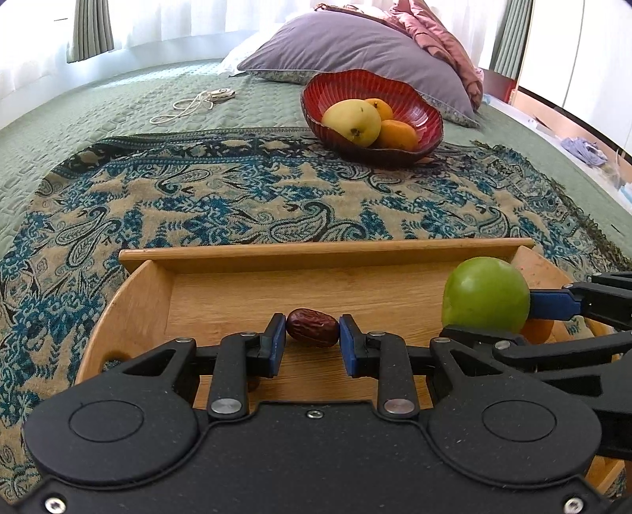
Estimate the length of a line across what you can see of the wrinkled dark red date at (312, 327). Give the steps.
Physical span ≈ 1.8 cm
Endpoints: (308, 344), (317, 311)
Apparent span = √((317 − 308)² + (344 − 311)²) = 34 px
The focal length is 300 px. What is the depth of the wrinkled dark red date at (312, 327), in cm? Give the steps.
Depth = focal length × physical span / apparent span = 300 × 1.8 / 34 = 15.9 cm
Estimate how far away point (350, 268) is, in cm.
21.3
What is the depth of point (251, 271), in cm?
20.0
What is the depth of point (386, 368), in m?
0.078
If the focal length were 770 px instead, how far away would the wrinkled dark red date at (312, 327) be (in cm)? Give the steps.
Depth = focal length × physical span / apparent span = 770 × 1.8 / 34 = 40.8 cm
